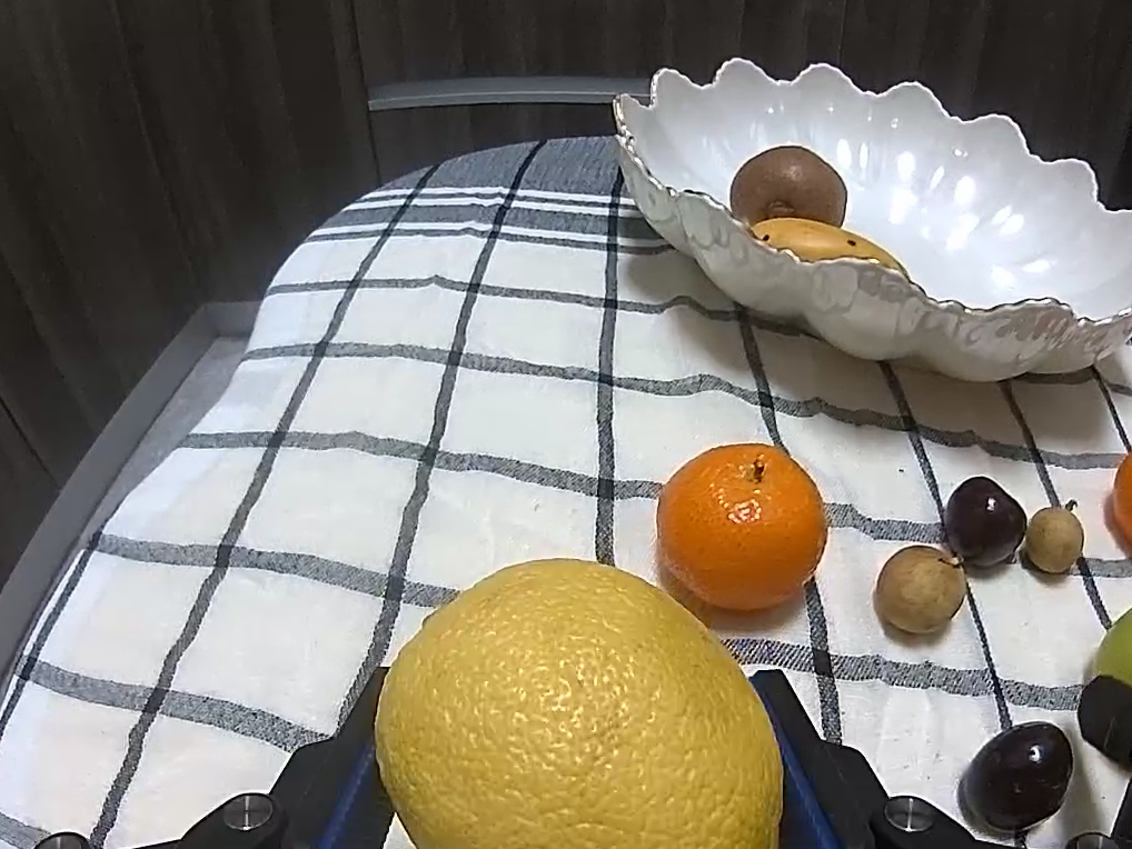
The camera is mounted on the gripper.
Input: Would the mandarin at pixel column 742, row 526 need a longer hook than the brown kiwi to pull it in to the camera?
Output: no
Input: Does the brown kiwi appear somewhere other than right of the photo's centre?
Output: no
Input: Which side of the brown kiwi do I nudge, left or right, so it ends up closer to the middle of the image?
Output: right
Input: To bring the camera into contact with one of the brown kiwi or the mandarin at pixel column 742, row 526, which needs less travel?
Output: the mandarin
